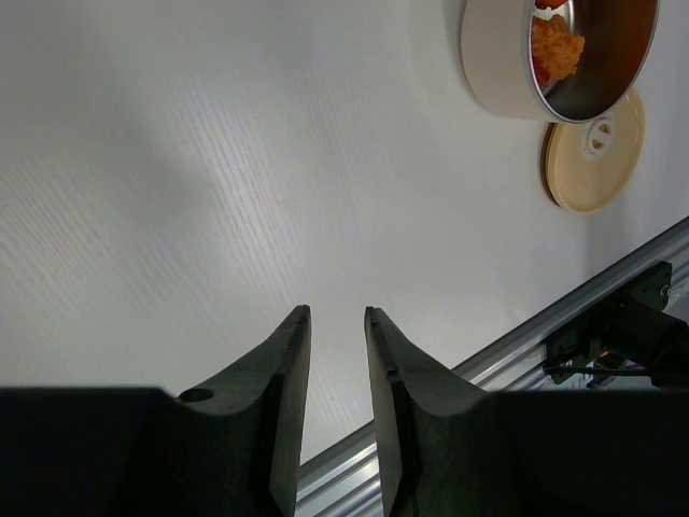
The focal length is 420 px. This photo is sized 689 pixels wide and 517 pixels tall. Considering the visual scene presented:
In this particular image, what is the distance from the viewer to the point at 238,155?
9.65 inches

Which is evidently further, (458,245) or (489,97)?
(458,245)

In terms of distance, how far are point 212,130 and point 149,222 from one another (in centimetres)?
6.3

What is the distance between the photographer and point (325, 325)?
1.027 ft

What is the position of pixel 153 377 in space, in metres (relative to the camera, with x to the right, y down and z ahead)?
(-0.123, 0.073, 0.266)

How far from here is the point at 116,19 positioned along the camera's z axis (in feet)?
0.653

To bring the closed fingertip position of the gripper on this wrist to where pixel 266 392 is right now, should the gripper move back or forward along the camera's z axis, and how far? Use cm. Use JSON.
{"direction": "back", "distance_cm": 7.5}

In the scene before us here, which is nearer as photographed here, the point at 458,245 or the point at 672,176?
the point at 458,245

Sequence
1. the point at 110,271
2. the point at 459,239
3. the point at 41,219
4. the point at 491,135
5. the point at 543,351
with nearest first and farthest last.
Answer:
the point at 41,219
the point at 110,271
the point at 491,135
the point at 459,239
the point at 543,351

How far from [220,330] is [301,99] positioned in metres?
0.155

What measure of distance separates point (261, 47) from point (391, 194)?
0.127 m

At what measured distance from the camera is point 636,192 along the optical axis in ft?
1.421

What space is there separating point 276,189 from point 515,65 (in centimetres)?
16.2

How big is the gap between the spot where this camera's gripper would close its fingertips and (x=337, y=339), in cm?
17.8

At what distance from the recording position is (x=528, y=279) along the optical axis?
0.401 meters

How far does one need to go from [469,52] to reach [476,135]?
61 mm

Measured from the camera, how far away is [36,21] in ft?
0.613

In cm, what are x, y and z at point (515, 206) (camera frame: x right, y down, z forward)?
(14.5, -4.8, 36.0)

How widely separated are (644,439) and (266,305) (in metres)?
0.266

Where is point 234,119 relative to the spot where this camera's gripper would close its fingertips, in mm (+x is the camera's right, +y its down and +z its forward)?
(-62, -101, 88)

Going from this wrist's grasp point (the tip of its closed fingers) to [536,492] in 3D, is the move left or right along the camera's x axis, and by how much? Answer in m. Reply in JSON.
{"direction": "right", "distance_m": 0.016}

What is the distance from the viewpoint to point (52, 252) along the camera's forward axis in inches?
8.61

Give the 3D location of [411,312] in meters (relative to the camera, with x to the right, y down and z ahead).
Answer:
(0.054, 0.042, 0.348)

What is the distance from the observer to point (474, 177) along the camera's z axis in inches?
12.97

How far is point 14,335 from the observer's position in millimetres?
223

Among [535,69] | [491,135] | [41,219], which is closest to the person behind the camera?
[41,219]

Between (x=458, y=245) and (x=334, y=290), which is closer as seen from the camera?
(x=334, y=290)
